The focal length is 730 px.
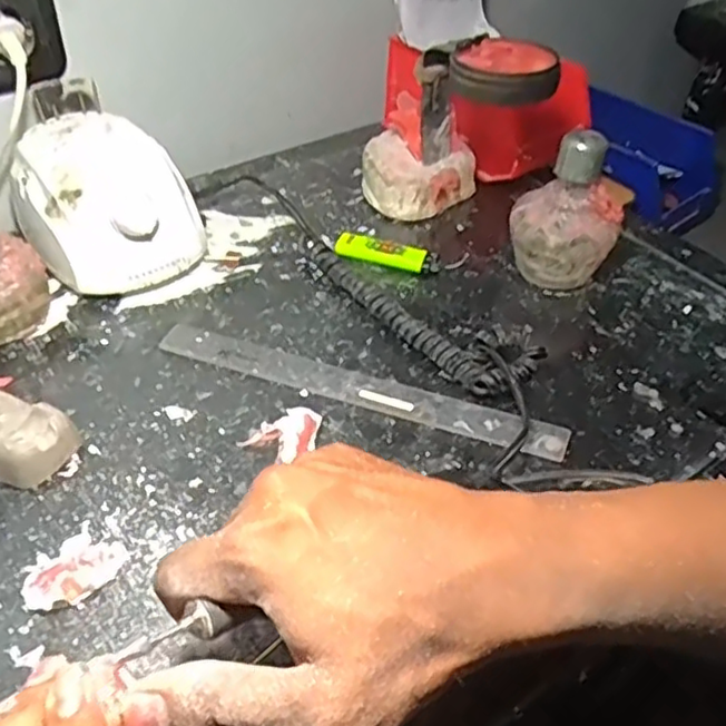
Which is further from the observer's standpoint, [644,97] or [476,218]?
[644,97]

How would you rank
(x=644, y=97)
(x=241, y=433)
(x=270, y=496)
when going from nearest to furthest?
(x=270, y=496), (x=241, y=433), (x=644, y=97)

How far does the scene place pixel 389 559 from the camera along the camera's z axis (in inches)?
9.72

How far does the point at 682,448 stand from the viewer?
430 mm

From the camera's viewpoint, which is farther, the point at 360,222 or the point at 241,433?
the point at 360,222

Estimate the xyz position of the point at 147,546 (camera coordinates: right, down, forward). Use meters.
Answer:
(-0.108, 0.092, 0.368)

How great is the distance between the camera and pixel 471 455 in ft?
1.373

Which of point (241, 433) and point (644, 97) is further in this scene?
point (644, 97)

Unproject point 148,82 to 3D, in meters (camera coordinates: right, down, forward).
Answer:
(-0.183, -0.239, 0.627)

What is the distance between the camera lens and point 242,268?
1.784ft

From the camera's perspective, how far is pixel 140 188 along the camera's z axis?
50.1 cm

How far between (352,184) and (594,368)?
27.0 cm

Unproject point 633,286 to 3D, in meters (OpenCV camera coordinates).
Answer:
(0.199, -0.056, 0.543)

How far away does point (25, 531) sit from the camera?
1.222 feet

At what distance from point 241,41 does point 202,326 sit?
30.3 centimetres

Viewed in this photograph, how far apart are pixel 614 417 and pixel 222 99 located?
1.476 ft

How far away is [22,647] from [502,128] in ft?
1.610

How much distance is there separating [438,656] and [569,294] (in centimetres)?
34.5

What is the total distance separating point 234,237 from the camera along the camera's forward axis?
1.870ft

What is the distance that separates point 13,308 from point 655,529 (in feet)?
1.275

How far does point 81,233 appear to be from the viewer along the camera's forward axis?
19.02 inches

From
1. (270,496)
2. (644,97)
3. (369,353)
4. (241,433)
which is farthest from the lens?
(644,97)

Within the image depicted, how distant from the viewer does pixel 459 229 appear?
1.956 feet
